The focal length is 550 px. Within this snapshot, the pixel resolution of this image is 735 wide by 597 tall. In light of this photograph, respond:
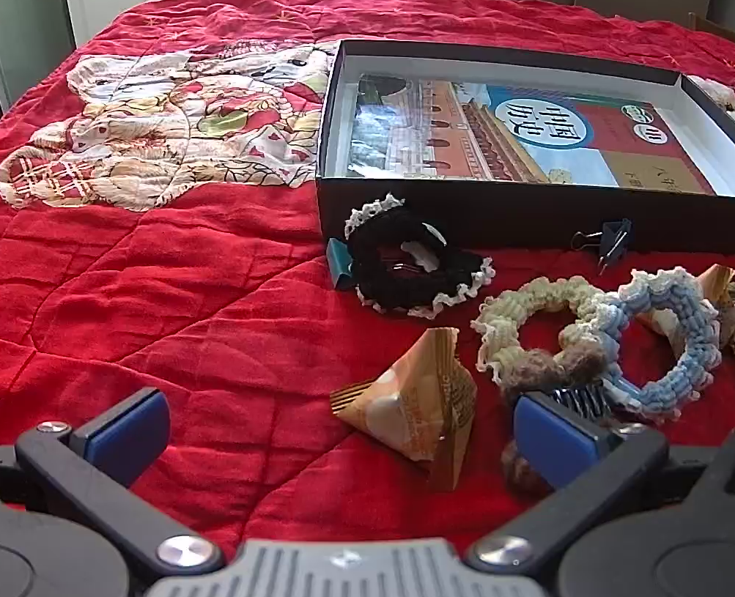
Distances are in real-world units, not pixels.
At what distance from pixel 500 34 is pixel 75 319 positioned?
0.520 m

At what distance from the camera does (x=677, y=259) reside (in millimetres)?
286

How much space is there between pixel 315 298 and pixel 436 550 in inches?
7.93

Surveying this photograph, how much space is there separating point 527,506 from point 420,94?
32.7cm

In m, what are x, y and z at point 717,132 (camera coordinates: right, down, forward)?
(0.292, -0.131, 0.370)

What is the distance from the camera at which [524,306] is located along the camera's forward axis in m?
0.242

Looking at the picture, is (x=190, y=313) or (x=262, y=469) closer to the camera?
(x=262, y=469)

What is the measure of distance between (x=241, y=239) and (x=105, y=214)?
9.3 cm

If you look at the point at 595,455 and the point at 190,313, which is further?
the point at 190,313

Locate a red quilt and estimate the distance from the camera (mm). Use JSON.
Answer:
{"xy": [97, 267], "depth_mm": 276}

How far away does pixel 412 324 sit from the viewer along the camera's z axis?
249 mm

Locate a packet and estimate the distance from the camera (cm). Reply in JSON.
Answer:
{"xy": [409, 406], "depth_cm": 18.9}

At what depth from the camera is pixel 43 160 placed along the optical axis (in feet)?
1.144

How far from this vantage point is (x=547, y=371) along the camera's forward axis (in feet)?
0.627

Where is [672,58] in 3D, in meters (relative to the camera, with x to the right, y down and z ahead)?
(0.371, -0.281, 0.535)

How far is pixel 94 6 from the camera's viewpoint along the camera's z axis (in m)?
1.709

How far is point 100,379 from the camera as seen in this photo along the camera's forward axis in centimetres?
21.8

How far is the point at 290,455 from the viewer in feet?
0.664

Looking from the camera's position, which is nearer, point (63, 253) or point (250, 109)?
point (63, 253)
